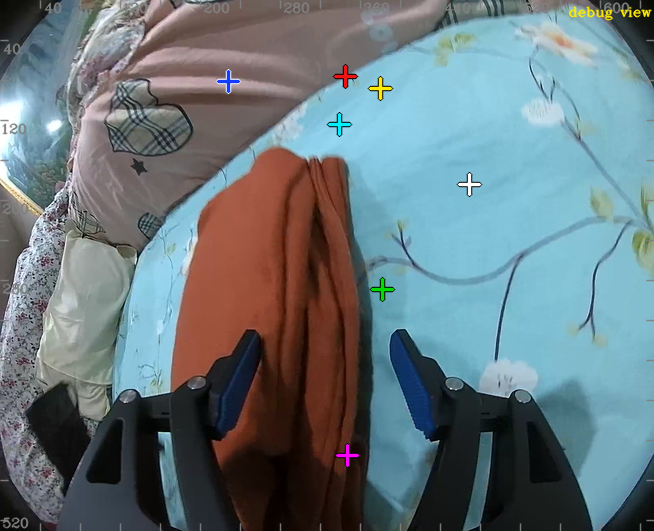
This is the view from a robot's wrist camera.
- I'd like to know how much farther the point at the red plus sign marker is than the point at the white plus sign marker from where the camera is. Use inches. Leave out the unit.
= 5.1
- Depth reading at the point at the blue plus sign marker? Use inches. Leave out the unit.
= 10.5
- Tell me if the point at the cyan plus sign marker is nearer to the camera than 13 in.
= Yep
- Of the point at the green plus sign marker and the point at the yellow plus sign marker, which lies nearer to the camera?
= point at the green plus sign marker
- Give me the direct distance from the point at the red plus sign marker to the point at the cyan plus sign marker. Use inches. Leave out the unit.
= 4.0
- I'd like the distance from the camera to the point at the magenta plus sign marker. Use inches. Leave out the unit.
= 3.8
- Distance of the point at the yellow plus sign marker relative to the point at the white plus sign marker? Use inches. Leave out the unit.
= 6.6
